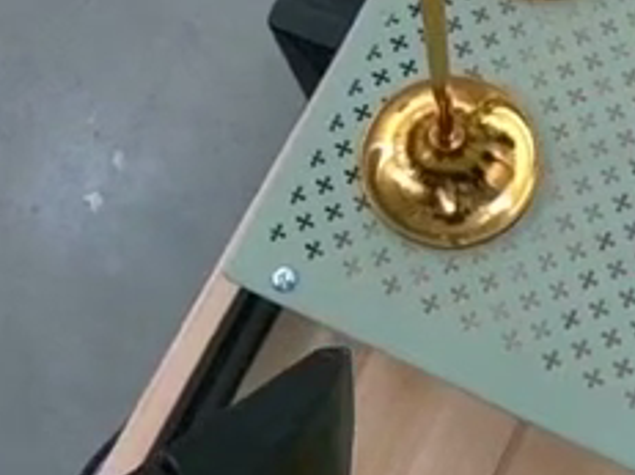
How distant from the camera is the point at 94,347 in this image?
4.491 ft

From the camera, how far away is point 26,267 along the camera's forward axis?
4.661ft

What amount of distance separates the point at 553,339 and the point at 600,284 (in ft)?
0.09

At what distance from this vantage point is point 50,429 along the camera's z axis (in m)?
1.35

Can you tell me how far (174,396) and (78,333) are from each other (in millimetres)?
960

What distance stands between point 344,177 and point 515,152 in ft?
0.21

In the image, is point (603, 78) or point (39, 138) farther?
point (39, 138)

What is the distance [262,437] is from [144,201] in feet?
4.43

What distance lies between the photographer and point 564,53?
1.111 feet

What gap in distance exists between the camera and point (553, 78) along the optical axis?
0.34 m

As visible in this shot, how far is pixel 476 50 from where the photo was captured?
34.5 centimetres

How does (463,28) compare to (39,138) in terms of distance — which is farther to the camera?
(39,138)

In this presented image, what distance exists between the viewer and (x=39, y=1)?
152.9 cm

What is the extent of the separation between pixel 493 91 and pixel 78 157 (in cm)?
119.8

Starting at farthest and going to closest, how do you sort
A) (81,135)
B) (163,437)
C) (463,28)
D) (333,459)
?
(81,135) > (163,437) > (463,28) > (333,459)

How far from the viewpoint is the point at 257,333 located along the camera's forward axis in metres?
0.47

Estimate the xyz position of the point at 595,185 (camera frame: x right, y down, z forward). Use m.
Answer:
(0.105, -0.020, 0.324)

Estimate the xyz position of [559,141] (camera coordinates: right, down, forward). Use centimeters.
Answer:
(9.3, -3.7, 33.1)

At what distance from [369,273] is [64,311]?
1132 mm

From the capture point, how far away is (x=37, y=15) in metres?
1.52

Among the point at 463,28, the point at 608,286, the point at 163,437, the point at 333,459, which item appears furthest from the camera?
the point at 163,437

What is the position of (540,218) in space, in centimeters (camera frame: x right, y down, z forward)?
(8.4, -0.7, 32.5)

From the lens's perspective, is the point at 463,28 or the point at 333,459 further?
the point at 463,28
